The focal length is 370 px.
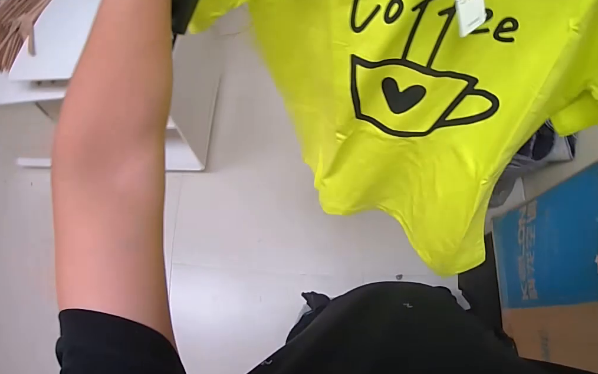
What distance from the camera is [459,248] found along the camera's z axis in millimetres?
536

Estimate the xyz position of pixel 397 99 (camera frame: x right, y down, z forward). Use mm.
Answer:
(136, -122, 483)

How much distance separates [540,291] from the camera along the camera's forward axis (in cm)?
69.4

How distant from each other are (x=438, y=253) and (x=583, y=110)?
12.87 inches

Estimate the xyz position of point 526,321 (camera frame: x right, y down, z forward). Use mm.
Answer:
(568, 367, 763)

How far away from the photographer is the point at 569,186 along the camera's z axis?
2.092 feet

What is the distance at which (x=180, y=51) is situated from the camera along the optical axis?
4.899 feet

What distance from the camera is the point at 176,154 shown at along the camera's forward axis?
130.6 cm

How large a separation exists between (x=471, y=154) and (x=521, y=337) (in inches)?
25.65

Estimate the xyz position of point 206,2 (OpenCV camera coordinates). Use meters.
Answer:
(-0.125, -0.224, 0.404)

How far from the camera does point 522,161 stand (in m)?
1.097

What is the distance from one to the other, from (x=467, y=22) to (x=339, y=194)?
404 mm

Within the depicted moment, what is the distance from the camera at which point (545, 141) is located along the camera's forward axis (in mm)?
1135

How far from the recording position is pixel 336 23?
425 mm

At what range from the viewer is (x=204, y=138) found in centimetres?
150.2
